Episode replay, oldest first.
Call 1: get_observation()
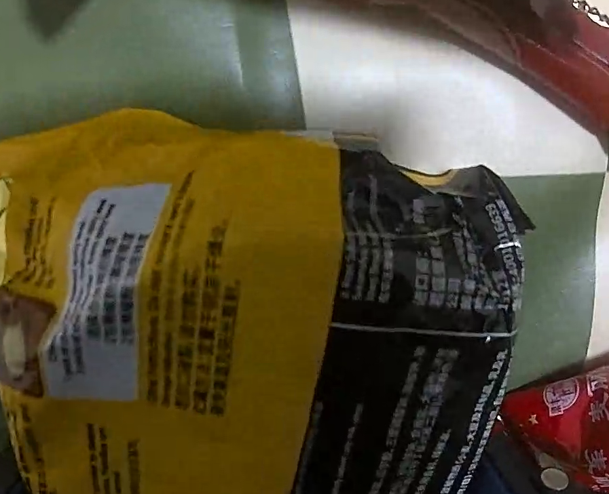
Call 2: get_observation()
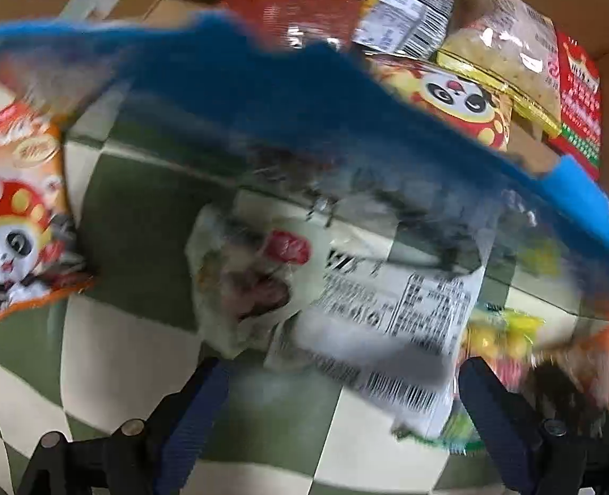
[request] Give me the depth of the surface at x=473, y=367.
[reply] About 91 millimeters from the camera.
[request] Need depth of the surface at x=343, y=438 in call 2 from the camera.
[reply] About 156 millimeters from the camera.
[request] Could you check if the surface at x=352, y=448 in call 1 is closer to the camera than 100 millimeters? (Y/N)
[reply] Y.
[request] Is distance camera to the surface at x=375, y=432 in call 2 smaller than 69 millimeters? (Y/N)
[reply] N.
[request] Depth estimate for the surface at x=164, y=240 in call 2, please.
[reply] The depth is 145 millimeters.
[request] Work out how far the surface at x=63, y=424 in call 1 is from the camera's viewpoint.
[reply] 50 millimeters.
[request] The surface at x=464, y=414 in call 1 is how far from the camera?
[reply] 60 millimeters or so.
